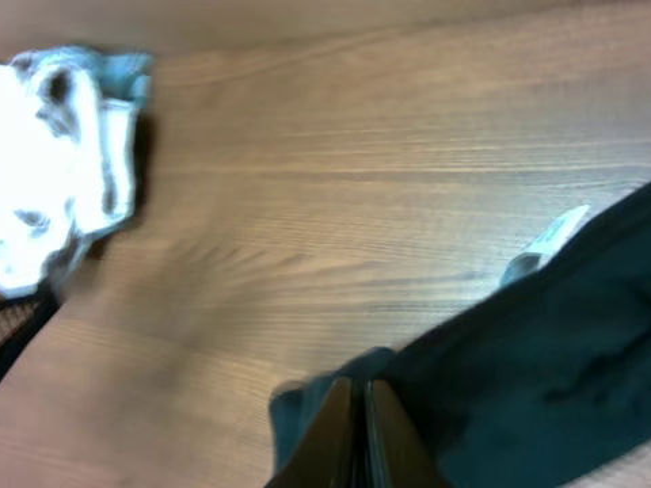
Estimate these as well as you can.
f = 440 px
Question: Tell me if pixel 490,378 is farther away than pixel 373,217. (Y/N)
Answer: N

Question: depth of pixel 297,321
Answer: 468 mm

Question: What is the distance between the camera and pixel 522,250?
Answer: 377 mm

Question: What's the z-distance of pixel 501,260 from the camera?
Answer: 383 mm

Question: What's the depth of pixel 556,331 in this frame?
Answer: 341 mm

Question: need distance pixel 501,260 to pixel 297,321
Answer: 215 mm

